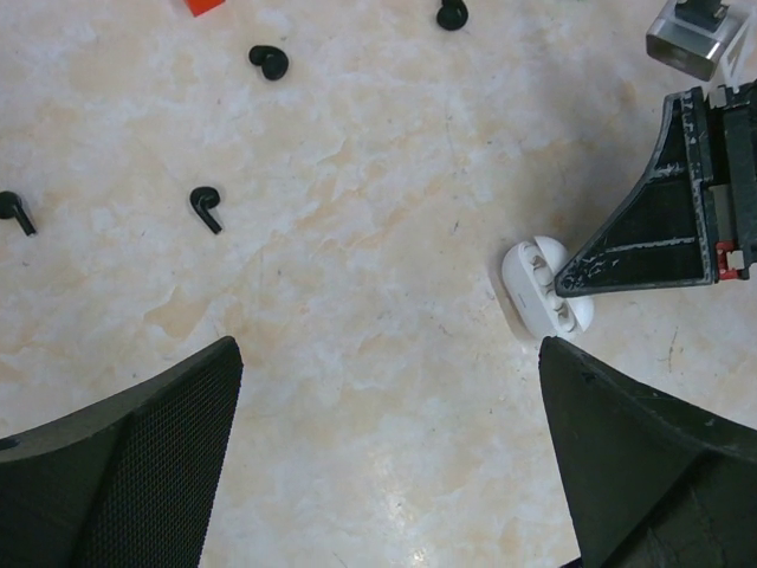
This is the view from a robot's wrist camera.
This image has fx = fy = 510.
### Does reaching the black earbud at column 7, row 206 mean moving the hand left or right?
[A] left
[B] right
[A] left

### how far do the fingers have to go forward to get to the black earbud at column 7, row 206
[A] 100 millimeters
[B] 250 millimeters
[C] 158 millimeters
[C] 158 millimeters

